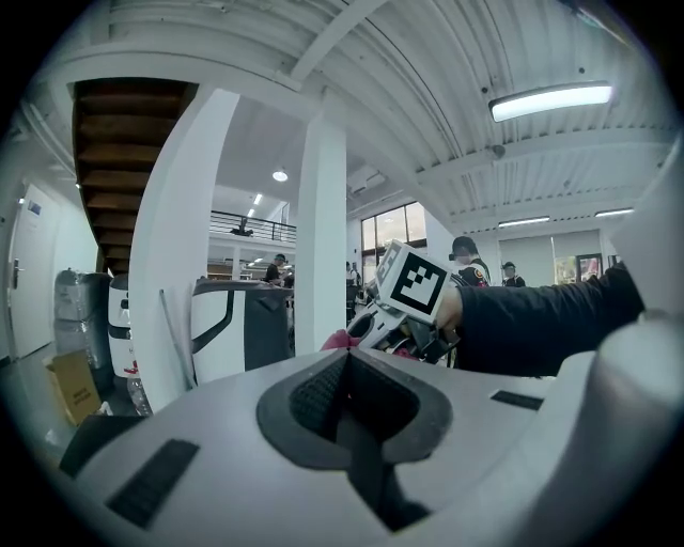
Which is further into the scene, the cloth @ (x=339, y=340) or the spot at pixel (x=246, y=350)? I think the spot at pixel (x=246, y=350).
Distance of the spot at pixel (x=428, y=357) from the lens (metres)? 0.19 m or so.
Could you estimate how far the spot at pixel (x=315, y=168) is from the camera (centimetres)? Around 88 cm.
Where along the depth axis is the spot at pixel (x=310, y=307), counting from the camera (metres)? Around 0.82 m.
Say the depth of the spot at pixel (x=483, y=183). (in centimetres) Depth: 198 cm.
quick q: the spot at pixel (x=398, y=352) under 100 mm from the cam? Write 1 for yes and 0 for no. 0
